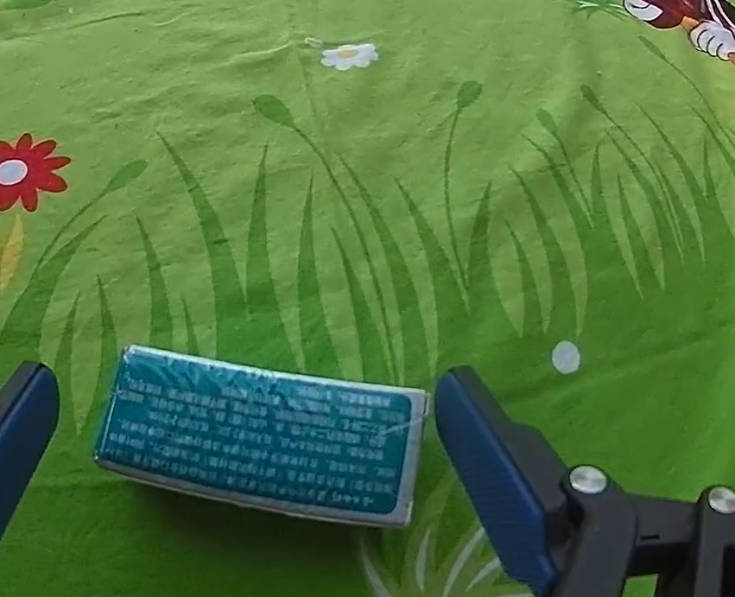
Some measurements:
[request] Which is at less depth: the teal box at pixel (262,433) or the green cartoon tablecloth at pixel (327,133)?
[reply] teal box
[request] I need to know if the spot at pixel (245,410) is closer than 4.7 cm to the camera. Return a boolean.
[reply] false
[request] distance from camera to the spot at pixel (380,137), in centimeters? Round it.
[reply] 17
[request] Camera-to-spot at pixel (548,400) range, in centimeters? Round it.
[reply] 15
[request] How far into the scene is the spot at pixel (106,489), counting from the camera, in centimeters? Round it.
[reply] 12
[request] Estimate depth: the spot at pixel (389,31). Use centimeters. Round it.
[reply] 18
